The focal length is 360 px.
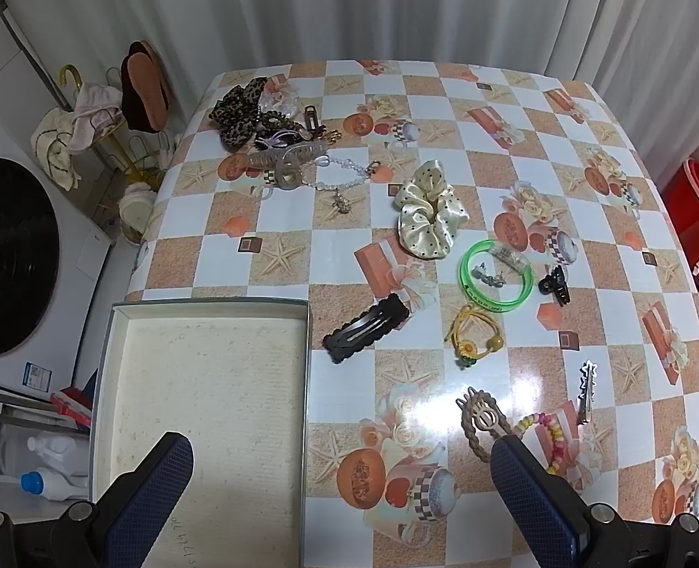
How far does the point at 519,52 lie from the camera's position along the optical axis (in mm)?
703

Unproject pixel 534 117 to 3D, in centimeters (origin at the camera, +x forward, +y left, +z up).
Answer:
(47.3, -29.5, 27.8)

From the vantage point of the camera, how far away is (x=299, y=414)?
0.950 feet

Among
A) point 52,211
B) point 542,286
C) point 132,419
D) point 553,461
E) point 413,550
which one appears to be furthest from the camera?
point 52,211

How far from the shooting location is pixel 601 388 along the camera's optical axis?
0.287 metres

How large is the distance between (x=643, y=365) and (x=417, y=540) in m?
0.312

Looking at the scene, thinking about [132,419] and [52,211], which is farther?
[52,211]

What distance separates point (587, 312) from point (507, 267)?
10.6 centimetres

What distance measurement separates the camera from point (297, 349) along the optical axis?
0.317 m

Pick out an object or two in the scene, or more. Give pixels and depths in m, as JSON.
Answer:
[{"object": "white tray", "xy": [221, 401], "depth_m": 0.294}]

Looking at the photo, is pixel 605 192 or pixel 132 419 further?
pixel 605 192

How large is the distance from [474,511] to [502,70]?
0.691m

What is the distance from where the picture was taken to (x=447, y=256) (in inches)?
14.13

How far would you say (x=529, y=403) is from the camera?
287 millimetres

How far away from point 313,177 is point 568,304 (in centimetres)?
32.3

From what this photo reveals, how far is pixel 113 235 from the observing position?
3.616 feet

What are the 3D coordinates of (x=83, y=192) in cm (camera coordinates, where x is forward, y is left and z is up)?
(107.0, 101.9, 39.9)

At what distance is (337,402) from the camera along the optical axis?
29.7 centimetres
